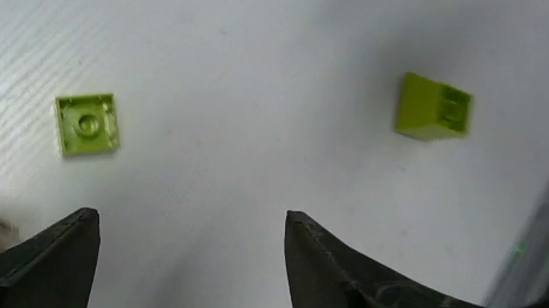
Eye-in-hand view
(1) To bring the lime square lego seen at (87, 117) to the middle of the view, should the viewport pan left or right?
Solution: left
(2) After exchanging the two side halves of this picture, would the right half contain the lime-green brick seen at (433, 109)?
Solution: no
